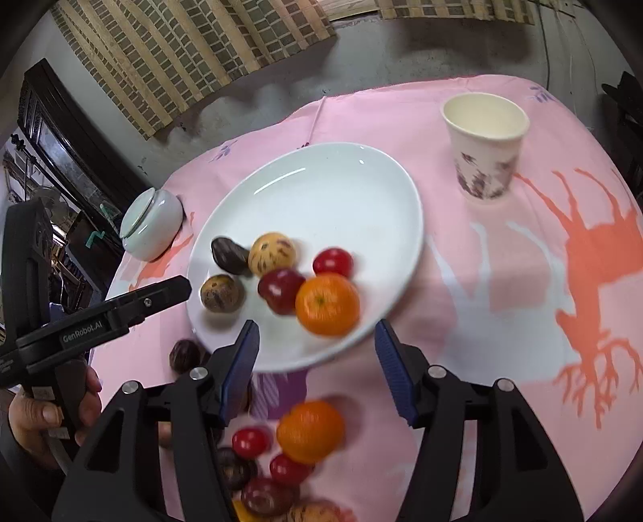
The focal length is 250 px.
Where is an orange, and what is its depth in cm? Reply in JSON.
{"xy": [328, 304], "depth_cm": 16.2}
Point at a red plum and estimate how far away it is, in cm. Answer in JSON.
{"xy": [280, 290], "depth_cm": 18.4}
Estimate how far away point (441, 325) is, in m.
0.158
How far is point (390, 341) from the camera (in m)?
0.097
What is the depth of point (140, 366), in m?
0.266
